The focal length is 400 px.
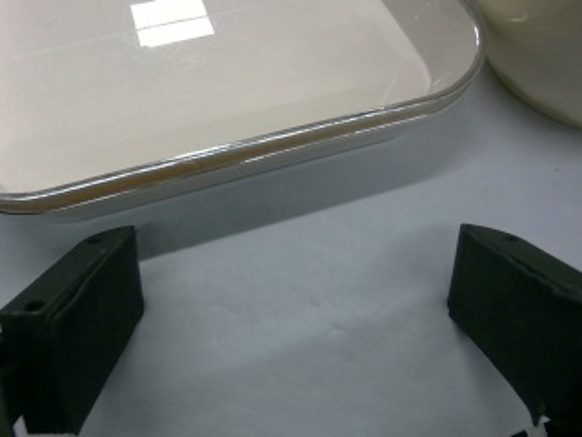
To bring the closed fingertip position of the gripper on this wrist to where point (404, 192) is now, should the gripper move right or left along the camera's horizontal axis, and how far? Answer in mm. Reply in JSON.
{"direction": "right", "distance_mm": 36}

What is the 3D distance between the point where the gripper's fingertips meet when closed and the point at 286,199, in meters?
0.02

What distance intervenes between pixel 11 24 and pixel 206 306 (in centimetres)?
13.4

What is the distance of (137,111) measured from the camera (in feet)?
0.44

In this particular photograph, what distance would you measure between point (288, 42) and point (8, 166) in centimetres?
10.7

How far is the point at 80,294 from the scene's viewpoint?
0.07 meters

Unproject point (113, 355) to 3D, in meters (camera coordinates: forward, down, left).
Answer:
(0.077, 0.028, 0.036)

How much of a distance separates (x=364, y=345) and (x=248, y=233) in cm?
4.7

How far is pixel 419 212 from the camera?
0.13 meters

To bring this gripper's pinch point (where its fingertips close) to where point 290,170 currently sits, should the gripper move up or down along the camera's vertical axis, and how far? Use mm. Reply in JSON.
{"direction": "up", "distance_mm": 24}

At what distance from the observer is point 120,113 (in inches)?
5.20

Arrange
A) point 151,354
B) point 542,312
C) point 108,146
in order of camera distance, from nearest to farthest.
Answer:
point 542,312, point 151,354, point 108,146

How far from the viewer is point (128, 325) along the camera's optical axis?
8.9 cm

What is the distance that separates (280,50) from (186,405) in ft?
0.41

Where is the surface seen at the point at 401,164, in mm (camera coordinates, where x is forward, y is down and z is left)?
(140, -19, -38)

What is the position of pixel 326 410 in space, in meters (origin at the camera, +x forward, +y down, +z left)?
(0.103, 0.050, -0.009)

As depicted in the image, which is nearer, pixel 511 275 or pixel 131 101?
pixel 511 275

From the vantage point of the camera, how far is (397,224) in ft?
0.42

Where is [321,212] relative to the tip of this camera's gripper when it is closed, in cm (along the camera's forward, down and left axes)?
(1.5, -1.0, -0.7)

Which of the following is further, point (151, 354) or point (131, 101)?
point (131, 101)

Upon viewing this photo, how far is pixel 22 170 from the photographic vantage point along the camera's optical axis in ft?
0.39

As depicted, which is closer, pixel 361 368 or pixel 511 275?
pixel 511 275

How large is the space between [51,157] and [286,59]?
0.09m

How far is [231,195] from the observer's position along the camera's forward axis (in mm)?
129

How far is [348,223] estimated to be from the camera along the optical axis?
128 millimetres

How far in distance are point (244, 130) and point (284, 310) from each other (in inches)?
2.43

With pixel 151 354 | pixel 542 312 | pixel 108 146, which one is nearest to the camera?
pixel 542 312
